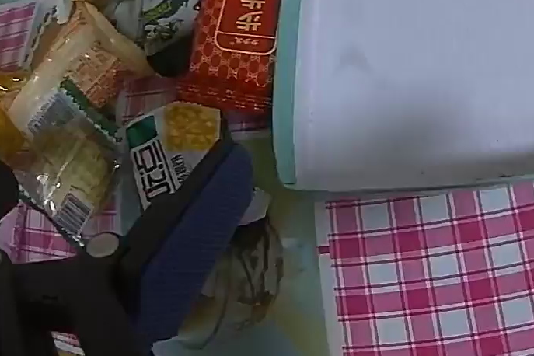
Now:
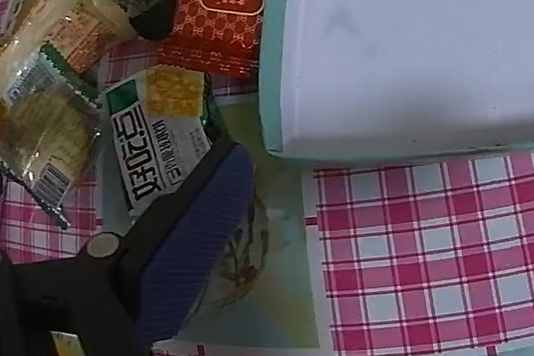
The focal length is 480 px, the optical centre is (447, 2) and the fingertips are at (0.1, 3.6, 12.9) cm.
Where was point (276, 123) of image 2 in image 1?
[289, 158]
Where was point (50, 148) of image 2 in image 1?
[71, 178]
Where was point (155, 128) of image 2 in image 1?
[173, 162]
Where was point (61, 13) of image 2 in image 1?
[81, 50]
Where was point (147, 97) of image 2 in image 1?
[166, 132]
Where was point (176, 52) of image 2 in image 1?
[193, 90]
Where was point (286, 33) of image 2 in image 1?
[298, 71]
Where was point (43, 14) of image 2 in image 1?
[62, 51]
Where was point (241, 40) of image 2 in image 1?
[255, 78]
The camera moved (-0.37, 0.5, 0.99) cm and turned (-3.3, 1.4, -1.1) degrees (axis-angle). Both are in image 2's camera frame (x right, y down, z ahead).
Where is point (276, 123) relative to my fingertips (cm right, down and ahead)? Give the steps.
In image 1: (289, 158)
Lens distortion: too large to triangulate
Estimated depth ≈ 17.7 cm
Right of the camera ≈ -6.8 cm
Down from the camera ≈ 4.8 cm
From the fingertips = (right, down, depth) - fingertips = (-6.8, 4.8, 17.7) - (0.1, 3.6, 12.9) = (-6.9, 1.2, 4.8) cm
Would closing now pinch that exact spot? no
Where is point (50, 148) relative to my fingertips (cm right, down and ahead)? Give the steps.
In image 1: (71, 178)
Lens distortion: too large to triangulate
Estimated depth ≈ 16.5 cm
Right of the camera ≈ -19.3 cm
Down from the camera ≈ 7.1 cm
From the fingertips = (right, down, depth) - fingertips = (-19.3, 7.1, 16.5) - (0.1, 3.6, 12.9) = (-19.4, 3.5, 3.6) cm
Would closing now pinch that exact spot? no
